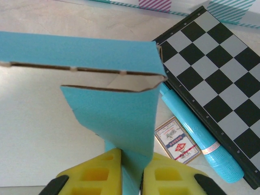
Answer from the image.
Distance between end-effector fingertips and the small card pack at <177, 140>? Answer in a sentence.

That's about 25.5 centimetres.

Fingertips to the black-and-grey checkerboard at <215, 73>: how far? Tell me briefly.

Estimated at 30.4 centimetres.

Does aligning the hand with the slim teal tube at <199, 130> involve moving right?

Yes.

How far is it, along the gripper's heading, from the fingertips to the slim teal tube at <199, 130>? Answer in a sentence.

That'd be 18.2 centimetres.

